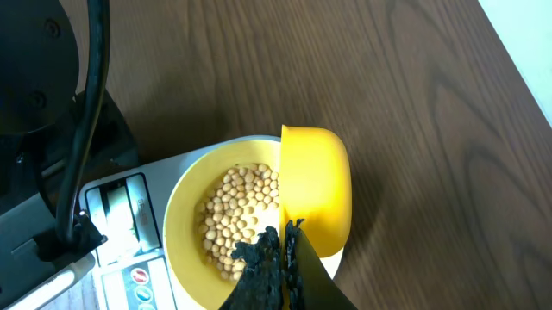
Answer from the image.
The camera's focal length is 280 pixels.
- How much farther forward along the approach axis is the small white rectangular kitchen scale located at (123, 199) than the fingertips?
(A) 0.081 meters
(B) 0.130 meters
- B
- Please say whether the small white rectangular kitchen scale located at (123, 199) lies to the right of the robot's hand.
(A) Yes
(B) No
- B
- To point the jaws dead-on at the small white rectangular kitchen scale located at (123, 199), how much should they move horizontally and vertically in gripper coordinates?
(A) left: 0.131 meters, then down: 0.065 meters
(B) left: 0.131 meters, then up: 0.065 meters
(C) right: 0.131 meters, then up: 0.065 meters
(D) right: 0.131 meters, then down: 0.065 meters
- A
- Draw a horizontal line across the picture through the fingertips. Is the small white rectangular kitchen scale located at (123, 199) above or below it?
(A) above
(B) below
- A
